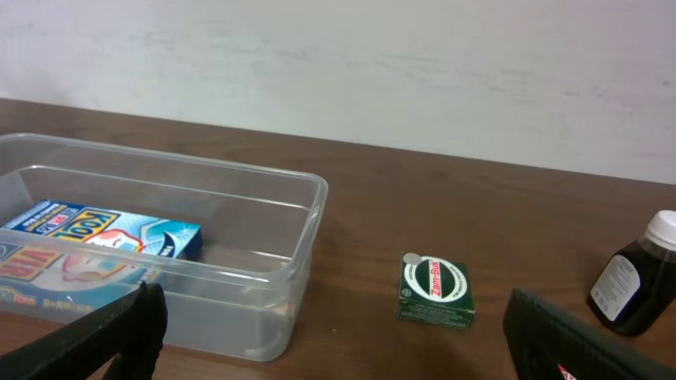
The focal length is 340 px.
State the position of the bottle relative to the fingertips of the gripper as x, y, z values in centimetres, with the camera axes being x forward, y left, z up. (18.9, -24.8, -5.3)
